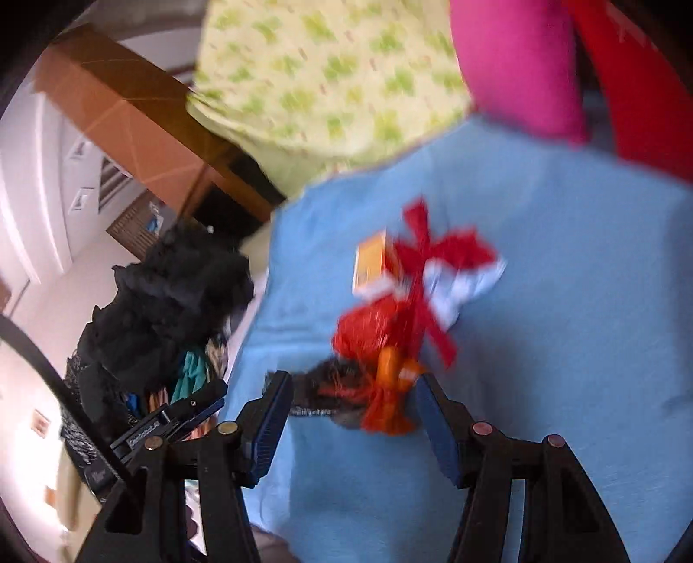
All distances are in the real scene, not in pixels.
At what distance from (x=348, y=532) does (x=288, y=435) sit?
0.539 ft

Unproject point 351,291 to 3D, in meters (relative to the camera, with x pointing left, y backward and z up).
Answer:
(-0.001, -0.401, 0.020)

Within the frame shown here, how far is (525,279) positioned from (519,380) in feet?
0.305

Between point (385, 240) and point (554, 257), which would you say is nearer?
point (554, 257)

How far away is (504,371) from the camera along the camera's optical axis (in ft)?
0.585

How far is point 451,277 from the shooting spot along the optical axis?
0.215 metres

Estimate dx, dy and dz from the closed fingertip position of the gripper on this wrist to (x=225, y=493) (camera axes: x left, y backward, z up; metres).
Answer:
(0.033, 0.080, -0.011)

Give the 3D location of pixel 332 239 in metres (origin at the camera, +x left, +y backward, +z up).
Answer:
(0.038, -0.566, 0.142)

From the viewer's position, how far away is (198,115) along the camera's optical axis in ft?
2.733

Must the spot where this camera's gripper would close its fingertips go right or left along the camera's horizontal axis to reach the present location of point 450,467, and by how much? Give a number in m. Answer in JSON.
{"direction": "right", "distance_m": 0.031}

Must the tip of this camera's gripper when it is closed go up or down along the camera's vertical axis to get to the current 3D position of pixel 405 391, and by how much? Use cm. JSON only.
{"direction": "down", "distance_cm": 3.3}

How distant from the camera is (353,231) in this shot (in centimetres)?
51.9

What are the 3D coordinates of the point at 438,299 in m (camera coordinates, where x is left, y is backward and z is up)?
(-0.074, -0.217, 0.005)

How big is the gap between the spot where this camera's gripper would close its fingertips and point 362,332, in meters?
0.116

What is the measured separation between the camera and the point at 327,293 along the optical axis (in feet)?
1.474

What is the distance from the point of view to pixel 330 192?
655 mm

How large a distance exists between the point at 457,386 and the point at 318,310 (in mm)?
282

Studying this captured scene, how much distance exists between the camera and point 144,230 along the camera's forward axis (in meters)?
3.458

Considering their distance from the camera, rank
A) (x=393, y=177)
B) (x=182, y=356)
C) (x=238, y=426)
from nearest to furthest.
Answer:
(x=238, y=426) → (x=393, y=177) → (x=182, y=356)

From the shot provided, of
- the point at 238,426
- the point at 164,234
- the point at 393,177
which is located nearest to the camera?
the point at 238,426

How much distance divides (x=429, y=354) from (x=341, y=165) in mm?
685

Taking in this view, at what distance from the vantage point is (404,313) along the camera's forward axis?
22.7 cm

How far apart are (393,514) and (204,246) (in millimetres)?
1083

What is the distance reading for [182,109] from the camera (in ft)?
2.638

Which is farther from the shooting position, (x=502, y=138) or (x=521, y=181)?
(x=502, y=138)

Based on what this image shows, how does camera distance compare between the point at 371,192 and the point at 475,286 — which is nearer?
the point at 475,286

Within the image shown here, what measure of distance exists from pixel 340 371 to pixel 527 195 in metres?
0.289
